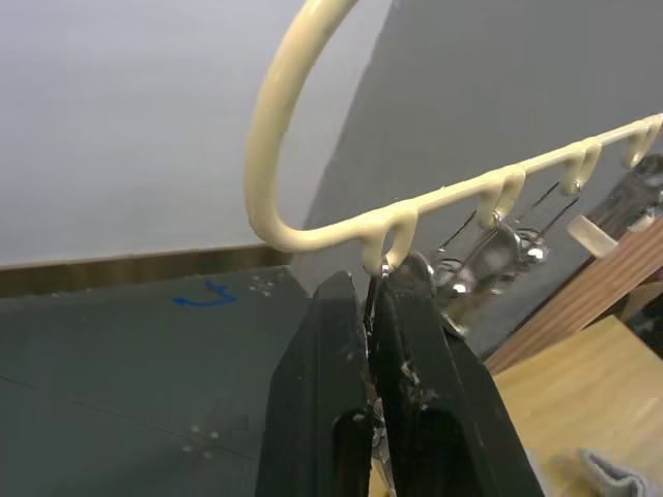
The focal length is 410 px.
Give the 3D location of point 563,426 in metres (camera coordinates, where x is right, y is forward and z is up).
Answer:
(0.210, 0.360, -0.160)

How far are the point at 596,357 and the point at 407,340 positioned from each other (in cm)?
48.5

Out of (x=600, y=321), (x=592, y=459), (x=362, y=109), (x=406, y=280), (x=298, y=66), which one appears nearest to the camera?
(x=298, y=66)

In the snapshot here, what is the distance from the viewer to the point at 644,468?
0.35 meters

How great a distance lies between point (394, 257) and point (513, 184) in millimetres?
41

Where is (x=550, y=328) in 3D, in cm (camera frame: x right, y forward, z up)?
(29.5, 53.5, -10.9)

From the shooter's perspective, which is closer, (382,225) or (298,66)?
(298,66)

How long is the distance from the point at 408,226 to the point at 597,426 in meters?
0.40

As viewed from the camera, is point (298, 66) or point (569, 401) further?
point (569, 401)

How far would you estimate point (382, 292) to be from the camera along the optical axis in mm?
80

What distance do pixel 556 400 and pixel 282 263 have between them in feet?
3.12

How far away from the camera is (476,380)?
0.07m

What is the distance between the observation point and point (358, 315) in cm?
7.5

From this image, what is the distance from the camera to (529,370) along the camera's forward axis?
1.318 ft

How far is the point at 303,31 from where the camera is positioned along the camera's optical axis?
57 millimetres

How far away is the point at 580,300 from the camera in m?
0.53

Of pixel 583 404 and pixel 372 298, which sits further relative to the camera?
pixel 583 404

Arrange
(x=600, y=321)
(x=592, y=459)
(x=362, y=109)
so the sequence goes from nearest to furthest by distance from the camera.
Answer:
(x=592, y=459), (x=600, y=321), (x=362, y=109)

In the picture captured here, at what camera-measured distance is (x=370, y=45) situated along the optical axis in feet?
2.88

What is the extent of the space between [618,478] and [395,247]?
366mm

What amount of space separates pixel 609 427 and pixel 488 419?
0.42 m

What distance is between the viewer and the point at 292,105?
0.06 m

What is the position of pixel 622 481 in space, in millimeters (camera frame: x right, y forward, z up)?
(229, 312, -182)
